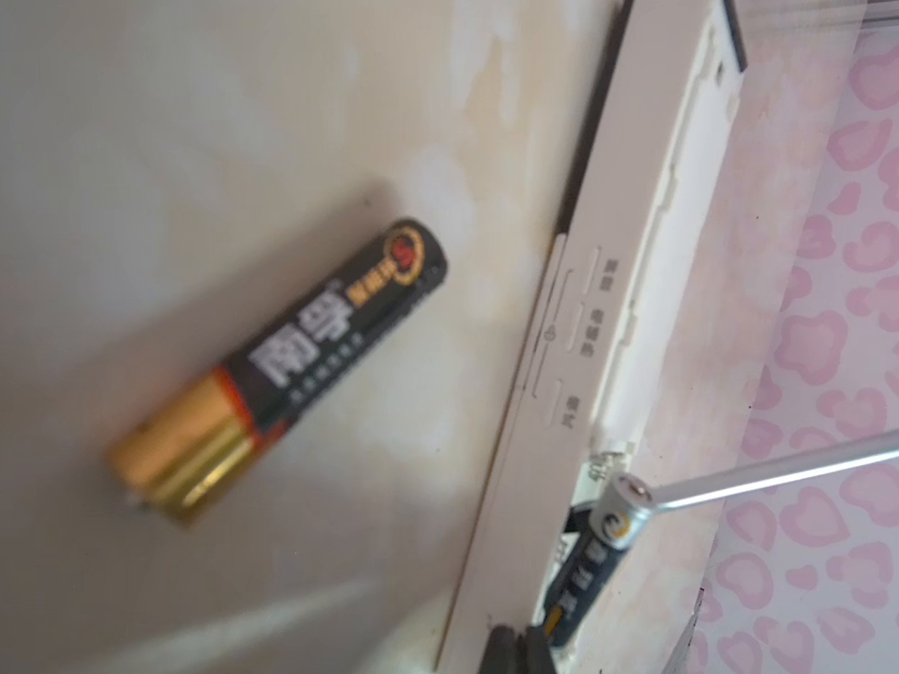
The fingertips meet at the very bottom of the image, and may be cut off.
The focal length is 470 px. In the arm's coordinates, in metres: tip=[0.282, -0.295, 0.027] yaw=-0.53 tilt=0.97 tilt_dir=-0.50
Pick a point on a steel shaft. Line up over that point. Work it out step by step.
Steel shaft: pixel (844, 455)
Where the gripper would land: (435, 608)
Error right in the picture ≈ 0.086 m
Error up in the picture ≈ 0.016 m
Picture right, in the arm's axes = (cos(yaw), sin(yaw)) = (cos(-0.53), sin(-0.53)) = (0.863, -0.506)
Picture up, in the arm's axes = (-sin(yaw), cos(yaw)) = (0.506, 0.863)
Move = error right × picture right + error up × picture up = 0.086 × (0.863, -0.506) + 0.016 × (0.506, 0.863) = (0.082, -0.030) m
Target = tip + move = (0.282, -0.295) + (0.082, -0.030) = (0.364, -0.325) m
Length of the move = √(0.082² + (-0.030)²) = 0.087 m
Lined up already (within 0.02 m)? 0.087 ≥ 0.02, so no
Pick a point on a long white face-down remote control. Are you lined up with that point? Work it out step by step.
Long white face-down remote control: pixel (630, 290)
Where the gripper would land: (435, 608)
Error right in the picture ≈ 0.041 m
Error up in the picture ≈ 0.060 m
Picture right, in the arm's axes = (cos(yaw), sin(yaw)) = (cos(-0.53), sin(-0.53)) = (0.863, -0.506)
Picture up, in the arm's axes = (-sin(yaw), cos(yaw)) = (0.506, 0.863)
Move = error right × picture right + error up × picture up = 0.041 × (0.863, -0.506) + 0.060 × (0.506, 0.863) = (0.066, 0.031) m
Target = tip + move = (0.282, -0.295) + (0.066, 0.031) = (0.348, -0.264) m
Length of the move = √(0.066² + 0.031²) = 0.073 m
Lined up (within 0.02 m)? 0.073 ≥ 0.02, so no
